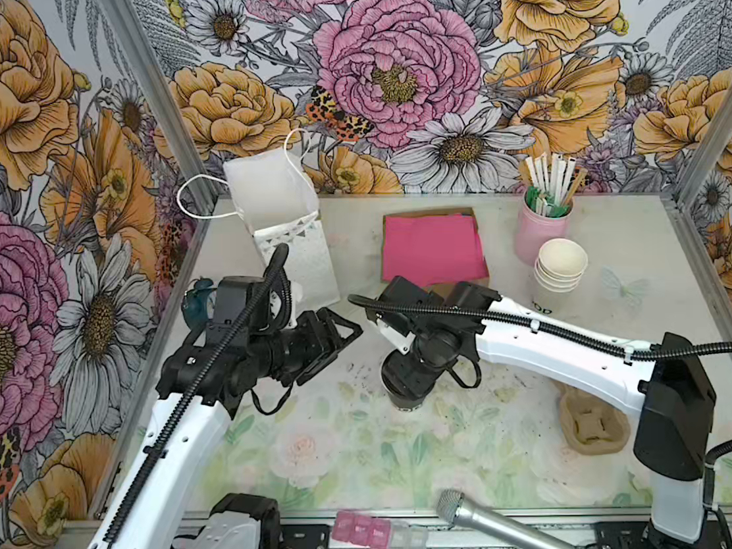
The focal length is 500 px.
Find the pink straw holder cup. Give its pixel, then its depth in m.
(540, 221), 0.995 m
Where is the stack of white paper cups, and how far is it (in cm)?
(559, 264), 95.0 cm
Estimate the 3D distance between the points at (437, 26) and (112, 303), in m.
0.784
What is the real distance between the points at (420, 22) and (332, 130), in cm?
31.4
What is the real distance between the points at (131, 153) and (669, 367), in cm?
97.6
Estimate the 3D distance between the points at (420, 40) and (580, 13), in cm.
30.4
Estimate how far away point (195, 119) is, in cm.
110.0
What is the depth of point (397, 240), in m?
1.105
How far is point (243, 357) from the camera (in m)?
0.542
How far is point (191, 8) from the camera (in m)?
0.914
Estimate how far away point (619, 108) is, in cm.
109.0
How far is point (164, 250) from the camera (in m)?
1.080
